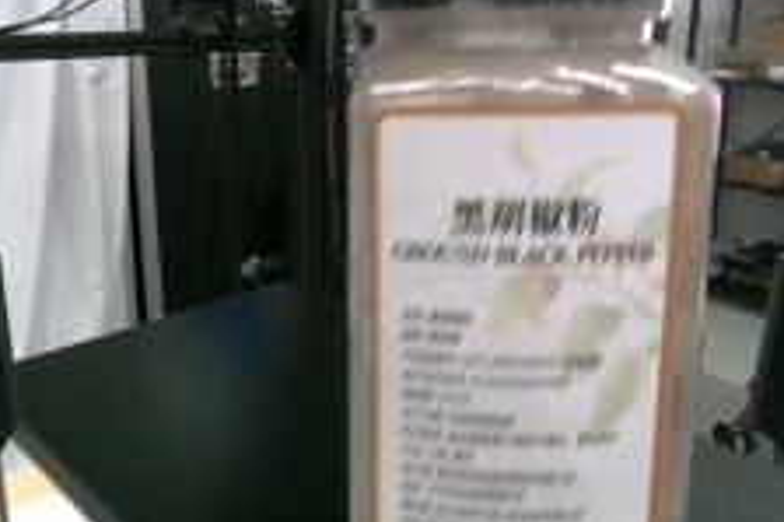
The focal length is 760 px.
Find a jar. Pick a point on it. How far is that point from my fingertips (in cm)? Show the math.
Where the fingertips would meet: at (370, 278), depth ≈ 11.2 cm
Jar: at (537, 124), depth ≈ 13.5 cm
Ahead = object depth - fingertip depth = 13.5 - 11.2 = 2.3 cm
Right of the fingertips ≈ 3.1 cm
Down from the fingertips ≈ -2.6 cm
Total distance = √(ahead² + right² + down²) = √(2.3² + 3.1² + (-2.6)²) = 4.7 cm
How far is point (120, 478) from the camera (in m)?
0.292
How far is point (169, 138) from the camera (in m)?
2.057
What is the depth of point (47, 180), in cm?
185.0
